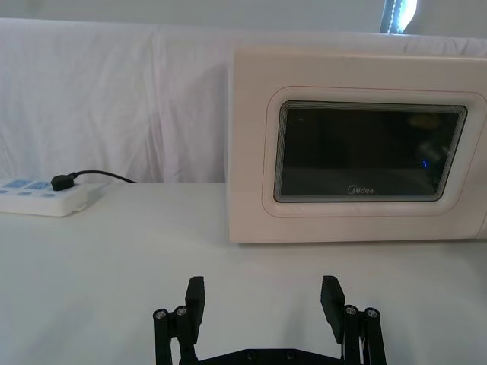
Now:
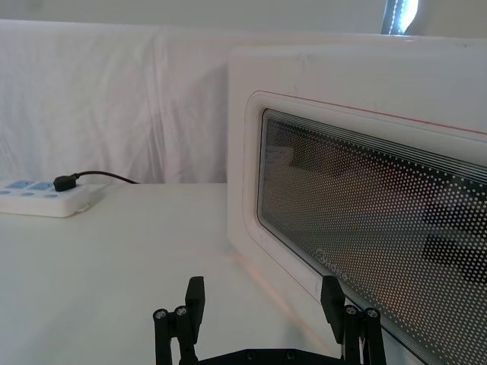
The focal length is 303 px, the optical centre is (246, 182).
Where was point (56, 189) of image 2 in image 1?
[54, 189]
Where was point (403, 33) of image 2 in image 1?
[403, 31]
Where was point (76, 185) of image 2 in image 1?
[74, 184]
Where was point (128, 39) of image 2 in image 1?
[126, 38]
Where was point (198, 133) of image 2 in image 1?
[197, 132]
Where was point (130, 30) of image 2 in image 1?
[128, 29]
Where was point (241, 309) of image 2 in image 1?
[239, 309]
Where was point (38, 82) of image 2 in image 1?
[35, 81]
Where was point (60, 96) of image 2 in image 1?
[58, 95]
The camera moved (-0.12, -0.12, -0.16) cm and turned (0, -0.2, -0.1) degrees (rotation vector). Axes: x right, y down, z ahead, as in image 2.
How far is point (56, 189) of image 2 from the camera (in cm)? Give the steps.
Same point in image 1: (54, 189)
Lens distortion: small
With the camera's turn undone = (54, 189) rotated by (0, 0.2, 0.1) degrees = (55, 189)
Parallax in x = 55 − 56 = -1 px, too small to triangulate
Depth ≈ 49.2 cm
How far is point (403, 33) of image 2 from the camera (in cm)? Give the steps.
Same point in image 1: (403, 31)
Lens distortion: small
With the camera's turn undone = (403, 31) rotated by (0, 0.2, 0.1) degrees = (405, 31)
Parallax in x = 405 − 403 = 2 px, too small to triangulate
Depth ≈ 84.8 cm
